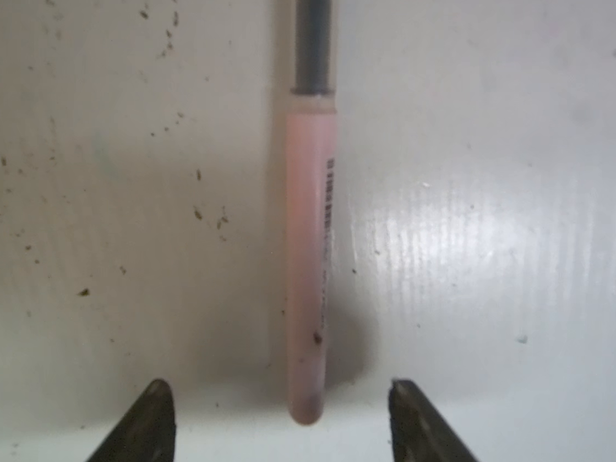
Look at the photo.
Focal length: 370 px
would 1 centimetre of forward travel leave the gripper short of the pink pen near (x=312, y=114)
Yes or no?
Yes

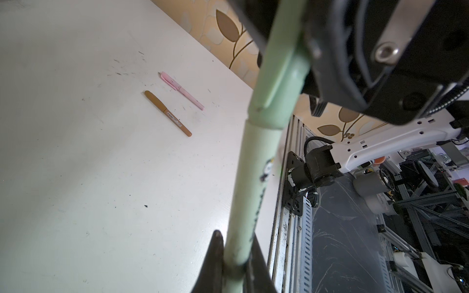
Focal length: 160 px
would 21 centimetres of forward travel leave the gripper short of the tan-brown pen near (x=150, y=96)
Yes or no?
Yes

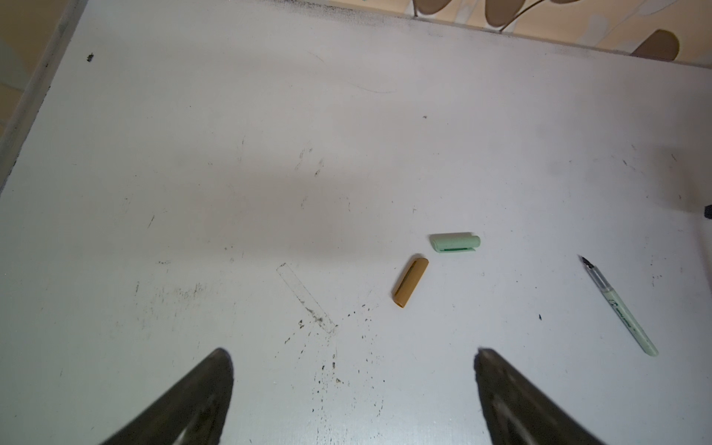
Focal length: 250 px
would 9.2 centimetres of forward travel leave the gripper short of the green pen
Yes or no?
Yes

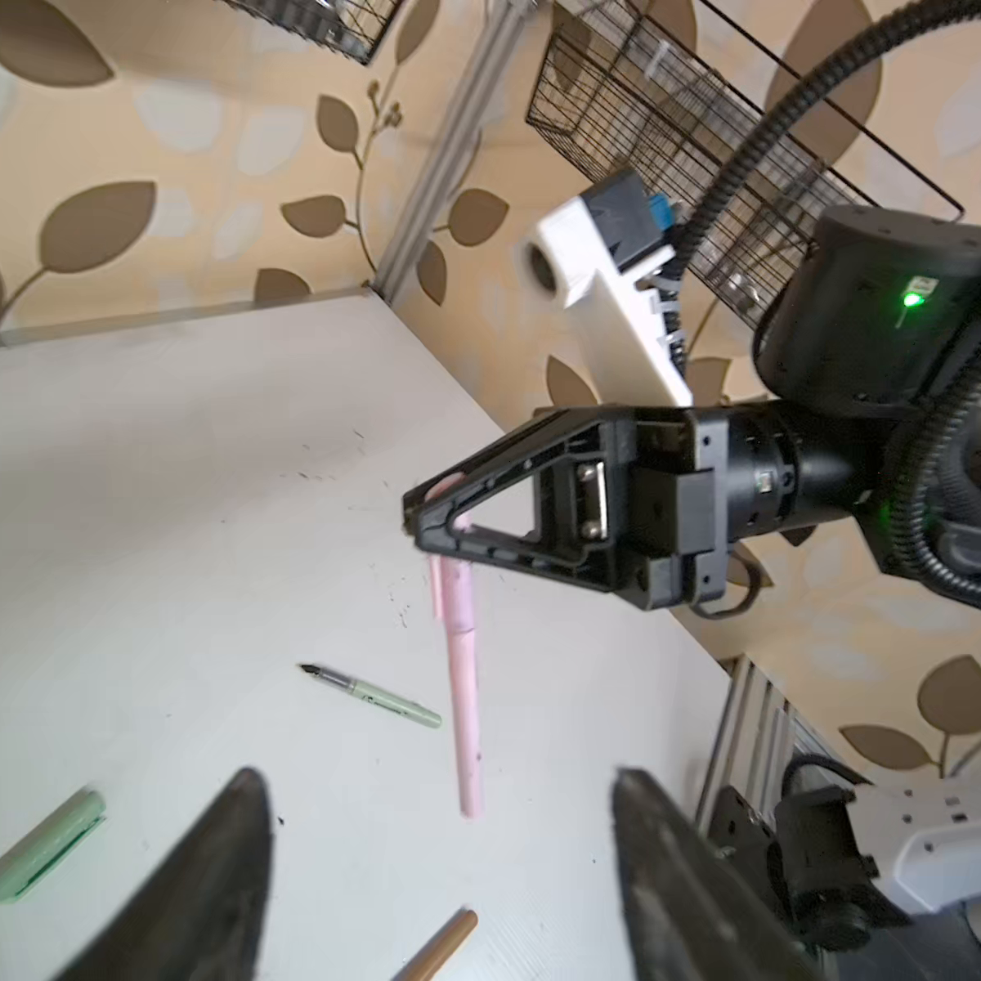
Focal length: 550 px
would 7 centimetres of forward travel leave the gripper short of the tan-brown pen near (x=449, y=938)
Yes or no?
Yes

